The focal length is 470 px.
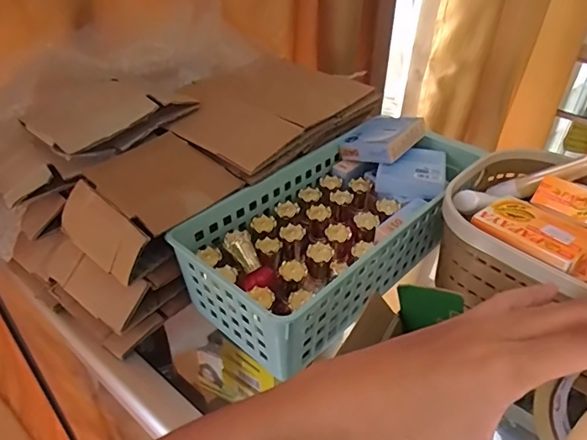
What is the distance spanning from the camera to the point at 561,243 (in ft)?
1.073

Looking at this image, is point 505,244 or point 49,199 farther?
point 49,199

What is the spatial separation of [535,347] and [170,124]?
36.3 centimetres

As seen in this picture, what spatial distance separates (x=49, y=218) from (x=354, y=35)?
48.6 centimetres

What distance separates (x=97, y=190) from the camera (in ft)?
1.273

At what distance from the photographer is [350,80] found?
606 mm

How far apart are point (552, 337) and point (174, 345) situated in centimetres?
54.3

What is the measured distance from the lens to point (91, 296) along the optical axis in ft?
1.302

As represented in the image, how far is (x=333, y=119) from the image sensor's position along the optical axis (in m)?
0.480

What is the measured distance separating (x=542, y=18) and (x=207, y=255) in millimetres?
1132

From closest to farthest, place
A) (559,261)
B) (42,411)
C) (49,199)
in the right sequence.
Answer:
(559,261) → (49,199) → (42,411)

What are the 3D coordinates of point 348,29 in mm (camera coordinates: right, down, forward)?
(78, -273, 678)

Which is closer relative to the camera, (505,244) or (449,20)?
(505,244)

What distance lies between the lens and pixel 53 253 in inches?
16.50

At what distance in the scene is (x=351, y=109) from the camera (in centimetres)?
49.4

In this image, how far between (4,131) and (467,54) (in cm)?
85.5

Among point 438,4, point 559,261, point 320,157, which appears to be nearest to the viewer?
point 559,261

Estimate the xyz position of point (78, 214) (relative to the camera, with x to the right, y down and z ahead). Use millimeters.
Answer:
(-181, -5, 398)

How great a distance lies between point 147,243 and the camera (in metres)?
0.356

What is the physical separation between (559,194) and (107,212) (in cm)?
35.1

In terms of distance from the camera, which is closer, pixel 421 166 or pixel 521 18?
pixel 421 166

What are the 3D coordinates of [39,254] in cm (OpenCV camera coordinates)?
(-22.6, 3.1, 42.2)

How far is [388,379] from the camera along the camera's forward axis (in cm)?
22.9
